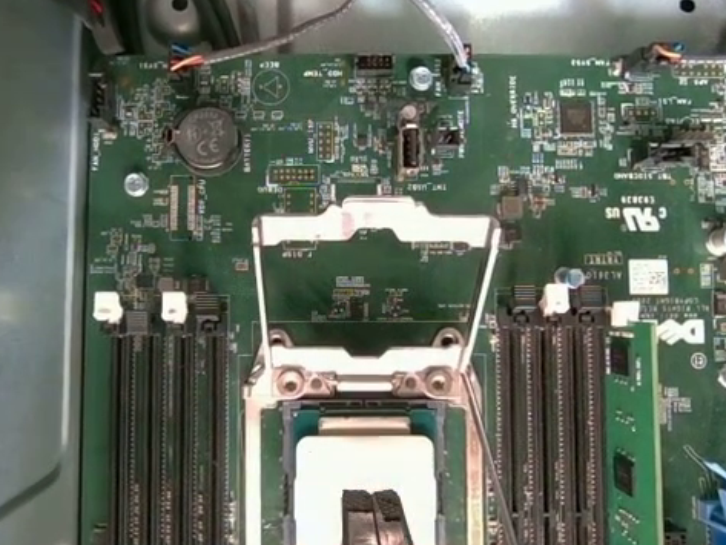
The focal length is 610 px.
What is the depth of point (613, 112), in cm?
20.3
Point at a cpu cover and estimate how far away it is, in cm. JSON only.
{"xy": [376, 212], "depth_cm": 14.2}
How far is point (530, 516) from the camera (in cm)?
19.1
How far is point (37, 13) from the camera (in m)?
0.17
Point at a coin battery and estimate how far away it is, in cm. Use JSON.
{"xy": [209, 138], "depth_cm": 19.5}
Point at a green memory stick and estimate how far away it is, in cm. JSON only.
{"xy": [625, 467], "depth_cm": 17.7}
